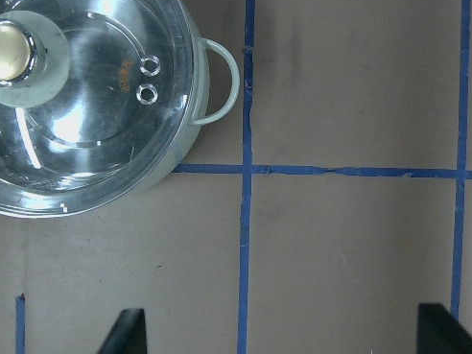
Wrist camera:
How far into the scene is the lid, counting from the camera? Around 317 millimetres
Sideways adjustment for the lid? 140 millimetres to the left
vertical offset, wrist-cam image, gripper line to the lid 103 millimetres up
